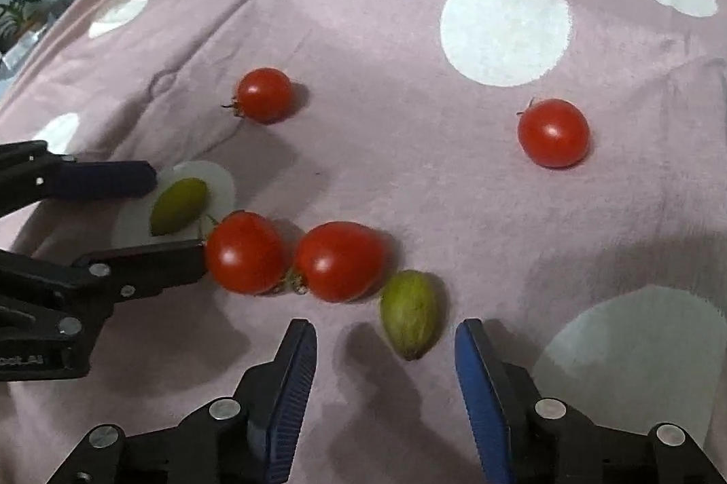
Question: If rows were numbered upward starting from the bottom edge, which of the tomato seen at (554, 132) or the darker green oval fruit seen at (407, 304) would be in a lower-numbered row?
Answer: the darker green oval fruit

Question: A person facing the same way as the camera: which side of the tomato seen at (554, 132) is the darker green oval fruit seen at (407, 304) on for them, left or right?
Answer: left

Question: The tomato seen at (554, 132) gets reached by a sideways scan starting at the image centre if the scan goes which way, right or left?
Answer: right

